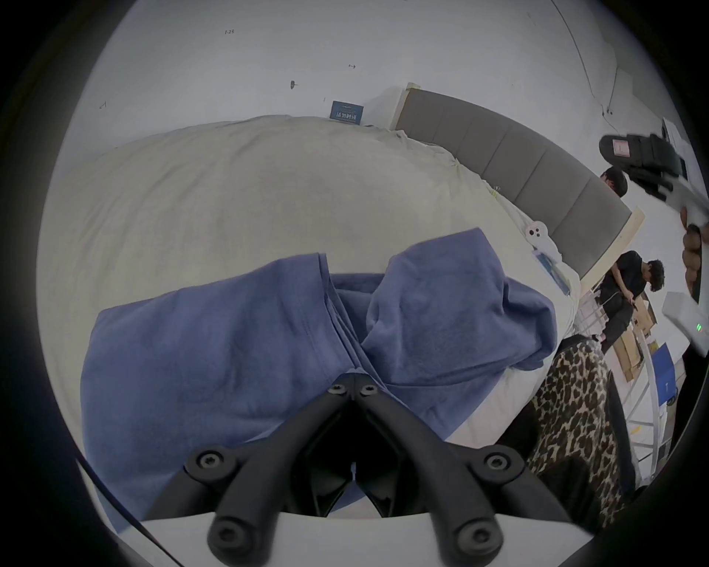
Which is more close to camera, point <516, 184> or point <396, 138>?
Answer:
Point <516, 184>.
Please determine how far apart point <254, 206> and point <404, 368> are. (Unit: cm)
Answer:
24.0 cm.
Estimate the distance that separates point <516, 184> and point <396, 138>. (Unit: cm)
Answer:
51.3 cm.
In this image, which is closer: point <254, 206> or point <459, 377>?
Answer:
Point <459, 377>.
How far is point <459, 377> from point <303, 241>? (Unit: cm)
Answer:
19.1 cm.
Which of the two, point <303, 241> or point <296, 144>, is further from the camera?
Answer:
Point <296, 144>.
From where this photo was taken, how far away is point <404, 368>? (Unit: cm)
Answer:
12.7 cm.
